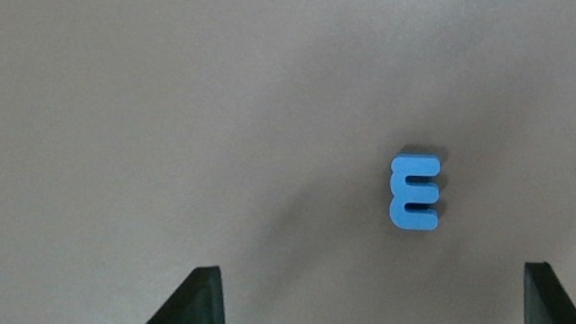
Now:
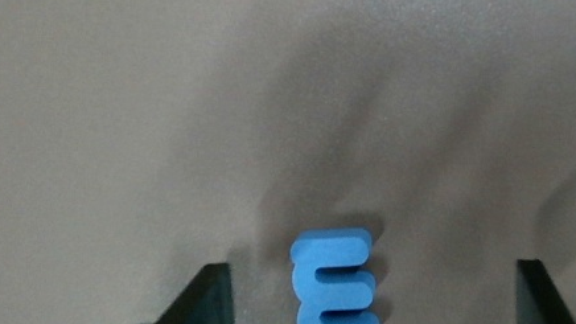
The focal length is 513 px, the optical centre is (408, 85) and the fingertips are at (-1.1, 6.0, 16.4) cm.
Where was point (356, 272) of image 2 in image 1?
[428, 182]
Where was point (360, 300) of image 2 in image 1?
[430, 198]
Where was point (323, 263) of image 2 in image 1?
[410, 173]
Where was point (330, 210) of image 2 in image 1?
[413, 142]
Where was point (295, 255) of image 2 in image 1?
[394, 166]
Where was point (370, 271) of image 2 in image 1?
[436, 183]
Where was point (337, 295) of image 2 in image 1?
[417, 193]
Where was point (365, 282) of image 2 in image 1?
[434, 187]
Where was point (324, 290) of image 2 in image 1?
[409, 189]
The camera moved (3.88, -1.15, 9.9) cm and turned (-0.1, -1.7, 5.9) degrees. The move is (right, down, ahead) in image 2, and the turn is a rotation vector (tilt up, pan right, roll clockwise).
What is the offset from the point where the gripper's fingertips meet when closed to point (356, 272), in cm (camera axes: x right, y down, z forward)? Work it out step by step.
In image 1: (428, 182)
Lens distortion: small
Corrected for the turn = (428, 182) rotated by (0.1, 1.7, -5.9) degrees = (453, 178)
Disparity in x = 453 - 356 = 97 px
Pixels from centre = 453 - 408 = 45 px
Depth = (focal length × move right - pixels from centre × move ahead) / disparity = (513 × 3.88 - 45 × 9.9) / 97 = (1990.44 - 445.5) / 97 = 1544.94 / 97 = 15.9 cm
Right of the camera = (x - centre x) × depth / focal length = (356 - 408) × 15.9 / 513 = -1.6 cm
Down from the camera = (y - centre y) × depth / focal length = (272 - 85) × 15.9 / 513 = 5.8 cm
Offset = (right, down, depth) - fingertips = (-1.6, 5.8, 15.9) - (-1.1, 6.0, 16.4) = (-0.5, -0.2, -0.5) cm
Between the fingers? yes
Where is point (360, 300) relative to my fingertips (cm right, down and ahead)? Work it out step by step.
In image 1: (430, 198)
Lens distortion: small
Corrected for the turn = (430, 198) rotated by (0.1, 1.7, -5.9) degrees = (457, 194)
Disparity in y = 194 - 300 = -106 px
Pixels from centre = 194 - 85 = 109 px
Depth = (focal length × move down - pixels from centre × move ahead) / disparity = (513 × (-1.15) - 109 × 9.9) / (-106) = (-589.95 - 1079.1) / (-106) = -1669.05 / (-106) = 15.7 cm
Right of the camera = (x - centre x) × depth / focal length = (360 - 408) × 15.7 / 513 = -1.5 cm
Down from the camera = (y - centre y) × depth / focal length = (300 - 85) × 15.7 / 513 = 6.6 cm
Offset = (right, down, depth) - fingertips = (-1.5, 6.6, 15.7) - (-1.1, 6.0, 16.4) = (-0.4, 0.6, -0.7) cm
Between the fingers? yes
